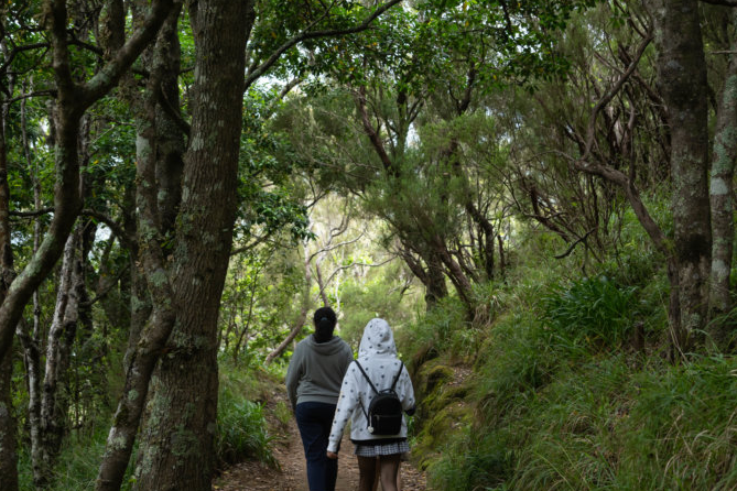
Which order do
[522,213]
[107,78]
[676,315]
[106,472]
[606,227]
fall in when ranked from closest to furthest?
[107,78]
[106,472]
[676,315]
[606,227]
[522,213]

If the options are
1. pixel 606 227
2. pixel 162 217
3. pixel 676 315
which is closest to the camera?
pixel 676 315

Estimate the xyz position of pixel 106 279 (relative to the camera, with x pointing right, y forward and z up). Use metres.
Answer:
(-4.97, 13.70, -0.64)

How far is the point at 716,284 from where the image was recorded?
16.5ft

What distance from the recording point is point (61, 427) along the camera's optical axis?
10823 mm

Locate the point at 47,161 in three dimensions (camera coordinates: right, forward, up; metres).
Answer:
(-4.49, 10.14, 1.18)

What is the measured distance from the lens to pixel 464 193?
12051 millimetres

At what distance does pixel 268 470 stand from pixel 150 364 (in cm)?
471

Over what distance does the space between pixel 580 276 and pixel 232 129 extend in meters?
4.52

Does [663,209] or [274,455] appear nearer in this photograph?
[663,209]

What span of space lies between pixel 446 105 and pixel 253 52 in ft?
17.6

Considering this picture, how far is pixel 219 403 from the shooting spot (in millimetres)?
9821

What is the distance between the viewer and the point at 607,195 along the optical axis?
8.40m

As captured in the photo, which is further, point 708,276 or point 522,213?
point 522,213

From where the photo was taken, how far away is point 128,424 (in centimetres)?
439

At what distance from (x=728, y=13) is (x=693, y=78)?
447cm

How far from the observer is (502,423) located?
683cm

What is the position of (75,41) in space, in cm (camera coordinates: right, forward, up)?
(-174, 429, 121)

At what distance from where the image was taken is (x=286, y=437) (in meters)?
12.6

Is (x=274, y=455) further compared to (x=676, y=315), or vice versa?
(x=274, y=455)

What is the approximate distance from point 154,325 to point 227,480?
408 centimetres

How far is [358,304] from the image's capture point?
27098mm

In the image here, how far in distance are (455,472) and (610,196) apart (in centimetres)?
394
